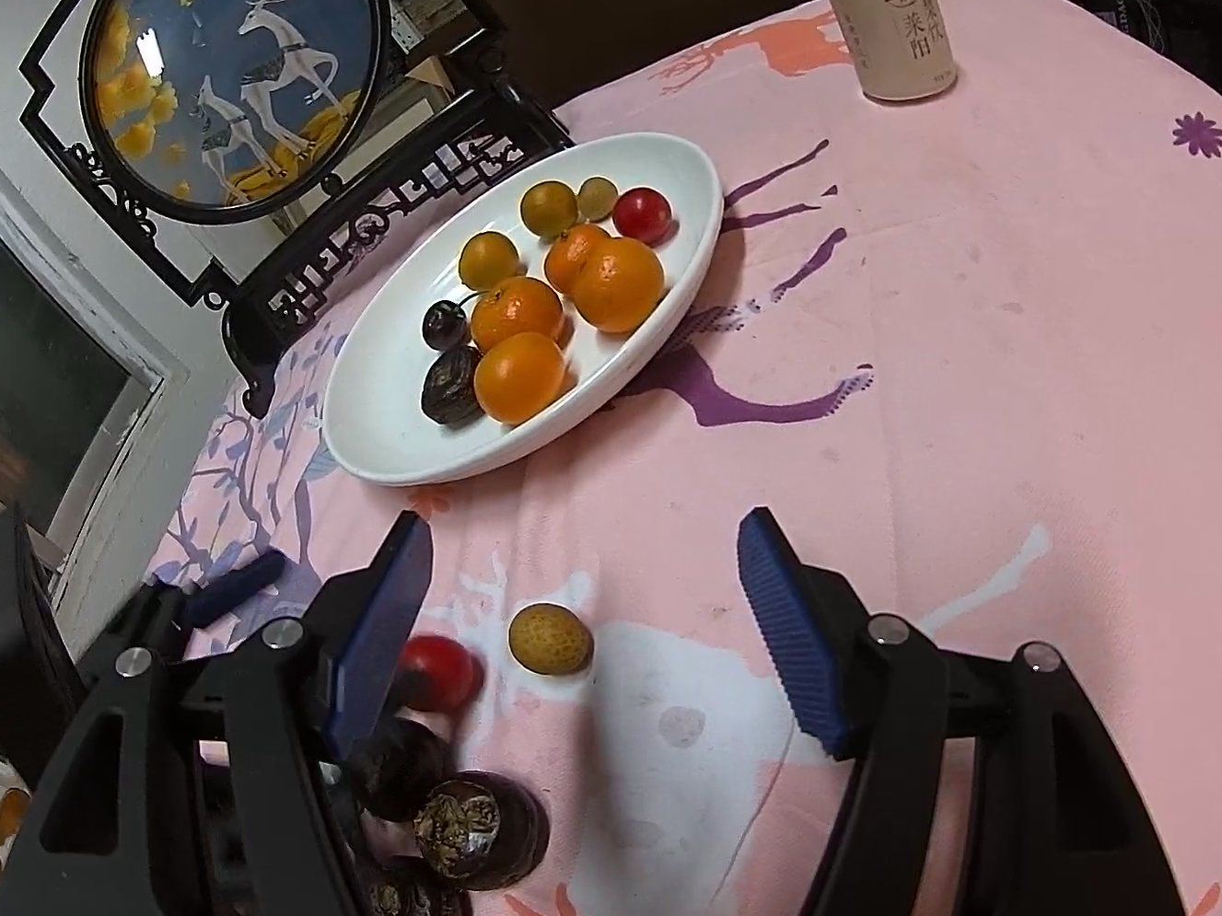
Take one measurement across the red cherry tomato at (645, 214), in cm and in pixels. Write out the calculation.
True size: about 3.0 cm
Edges: (615, 203), (671, 224)
Size in the image = sqrt((671 - 615)^2 + (224 - 203)^2) = 60 px
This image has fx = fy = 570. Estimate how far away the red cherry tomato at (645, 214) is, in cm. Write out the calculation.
Depth = focal length * true size / size in the image = 570 * 3.0 / 60 = 28.5 cm
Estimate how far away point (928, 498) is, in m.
0.14
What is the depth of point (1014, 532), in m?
0.12
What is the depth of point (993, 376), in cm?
14.7
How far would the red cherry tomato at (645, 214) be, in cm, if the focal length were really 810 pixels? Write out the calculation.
Depth = focal length * true size / size in the image = 810 * 3.0 / 60 = 40.5 cm
